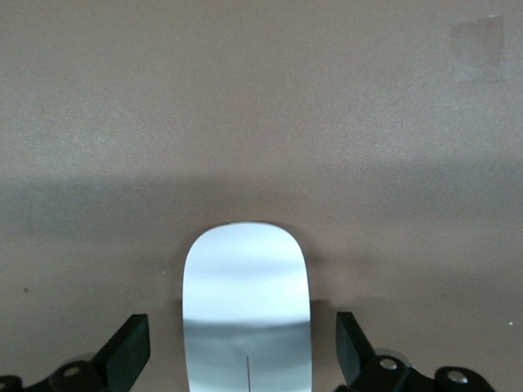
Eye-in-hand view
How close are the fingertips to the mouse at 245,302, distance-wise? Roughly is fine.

2 cm

